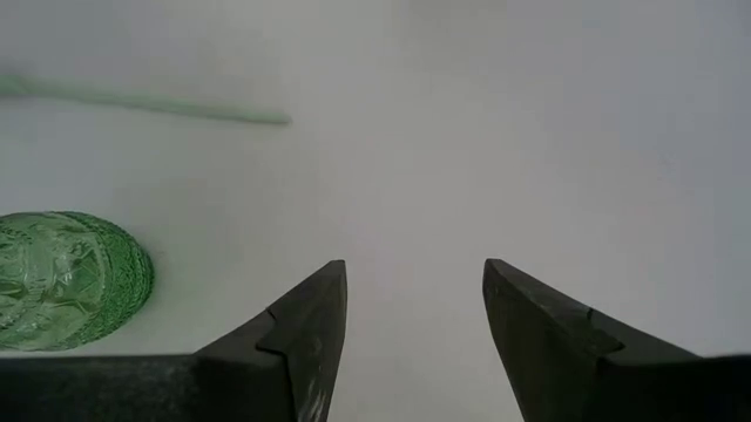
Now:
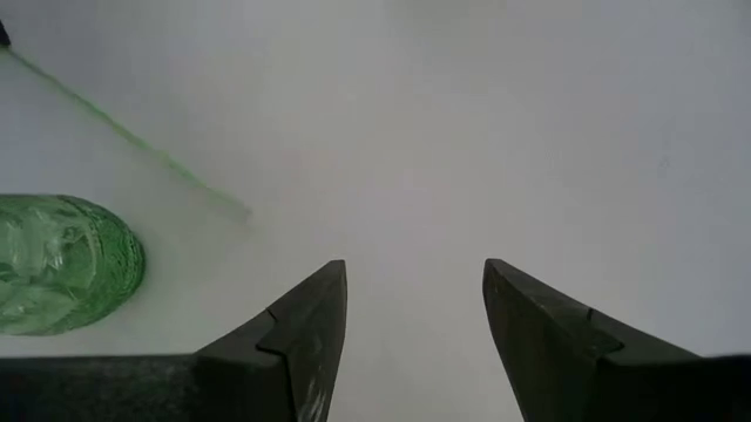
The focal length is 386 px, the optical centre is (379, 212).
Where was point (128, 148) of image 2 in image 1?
[132, 162]
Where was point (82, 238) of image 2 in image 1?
[90, 253]
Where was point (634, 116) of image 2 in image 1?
[635, 105]
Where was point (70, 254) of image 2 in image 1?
[79, 270]
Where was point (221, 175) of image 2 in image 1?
[224, 184]
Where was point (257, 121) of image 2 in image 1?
[257, 129]
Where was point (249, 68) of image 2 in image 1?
[247, 77]
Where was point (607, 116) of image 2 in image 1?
[607, 107]
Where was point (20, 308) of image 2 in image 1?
[33, 325]
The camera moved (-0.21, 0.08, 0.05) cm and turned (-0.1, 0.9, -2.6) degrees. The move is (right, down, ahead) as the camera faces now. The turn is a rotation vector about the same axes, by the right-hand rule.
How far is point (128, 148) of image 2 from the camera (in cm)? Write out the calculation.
Same point in image 1: (132, 162)
Lens distortion: small
Corrected for the turn = (132, 162) rotated by (0.1, -0.9, 2.6) degrees = (126, 149)
Shift in x = 126 - 128 = -2 px, too small to triangulate
Depth by eye ≈ 26.5 cm
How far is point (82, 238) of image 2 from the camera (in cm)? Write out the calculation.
Same point in image 1: (90, 253)
Lens distortion: small
Corrected for the turn = (90, 253) rotated by (0.1, -0.9, 2.6) degrees = (79, 239)
Shift in x = 79 - 82 = -3 px, too small to triangulate
Depth by eye ≈ 18.6 cm
